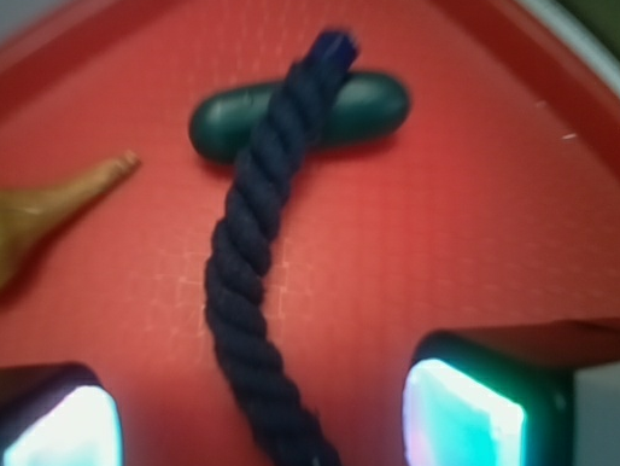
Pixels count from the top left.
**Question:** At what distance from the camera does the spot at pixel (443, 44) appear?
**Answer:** 6.6 in

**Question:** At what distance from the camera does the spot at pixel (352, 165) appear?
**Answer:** 5.8 in

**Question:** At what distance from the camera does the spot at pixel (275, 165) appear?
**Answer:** 4.2 in

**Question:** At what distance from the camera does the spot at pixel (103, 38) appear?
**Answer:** 5.8 in

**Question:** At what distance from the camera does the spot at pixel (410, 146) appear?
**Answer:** 6.0 in

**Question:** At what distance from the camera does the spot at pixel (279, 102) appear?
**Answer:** 4.4 in

